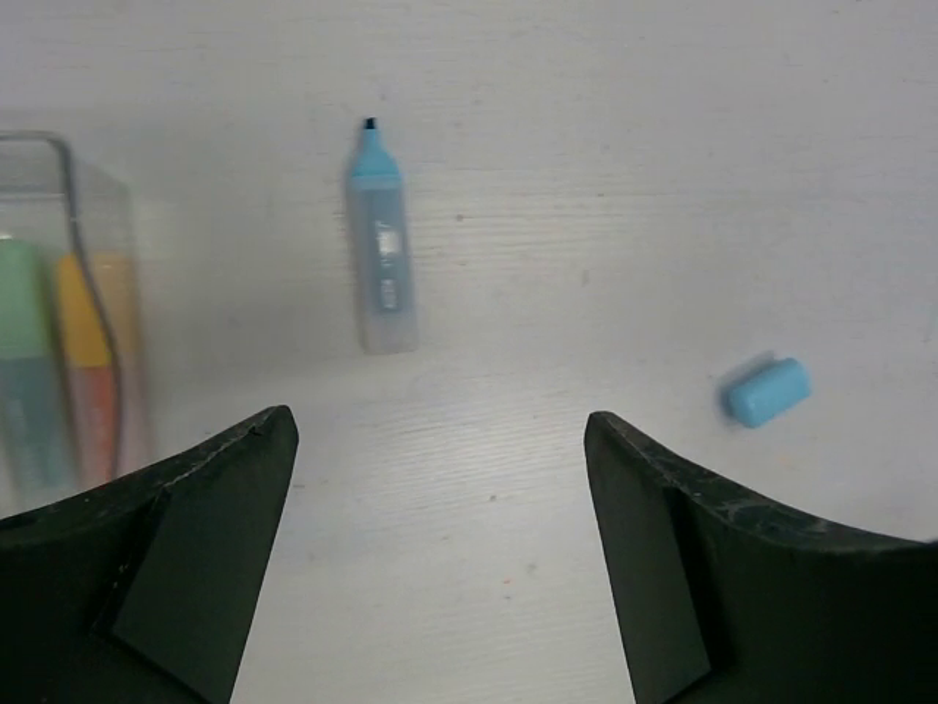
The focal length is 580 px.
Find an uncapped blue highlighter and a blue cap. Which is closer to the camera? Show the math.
Uncapped blue highlighter: pixel (377, 257), depth ~ 25.2 cm
Blue cap: pixel (765, 392), depth ~ 29.3 cm
Comparison: 25.2 < 29.3
Closer: uncapped blue highlighter
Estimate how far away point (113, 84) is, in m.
0.234
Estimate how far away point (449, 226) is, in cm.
26.9
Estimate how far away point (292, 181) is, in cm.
25.3
